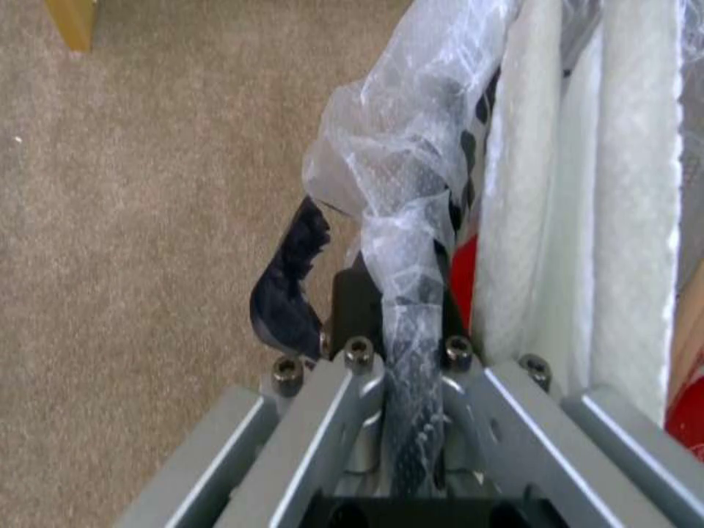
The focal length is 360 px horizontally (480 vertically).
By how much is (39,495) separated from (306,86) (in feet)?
1.492

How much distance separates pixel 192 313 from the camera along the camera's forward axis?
1.300ft

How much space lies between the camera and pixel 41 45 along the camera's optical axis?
448 mm

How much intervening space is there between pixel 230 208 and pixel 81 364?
197mm

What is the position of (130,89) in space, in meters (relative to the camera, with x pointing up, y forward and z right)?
(0.171, 0.456, -0.283)

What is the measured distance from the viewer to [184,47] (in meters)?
0.488

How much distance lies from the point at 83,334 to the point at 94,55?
278 mm

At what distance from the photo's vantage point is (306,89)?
1.669ft

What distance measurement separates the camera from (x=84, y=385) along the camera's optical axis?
1.173ft

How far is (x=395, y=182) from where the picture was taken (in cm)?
11.7

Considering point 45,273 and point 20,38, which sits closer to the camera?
point 45,273

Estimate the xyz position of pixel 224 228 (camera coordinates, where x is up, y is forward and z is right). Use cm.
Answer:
(3.5, 43.0, -15.2)

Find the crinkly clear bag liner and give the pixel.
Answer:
(396,219)

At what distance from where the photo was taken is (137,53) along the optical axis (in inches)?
18.55

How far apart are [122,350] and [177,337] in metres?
0.055

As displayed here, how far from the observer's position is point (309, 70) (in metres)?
0.518

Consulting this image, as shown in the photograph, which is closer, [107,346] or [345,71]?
[107,346]
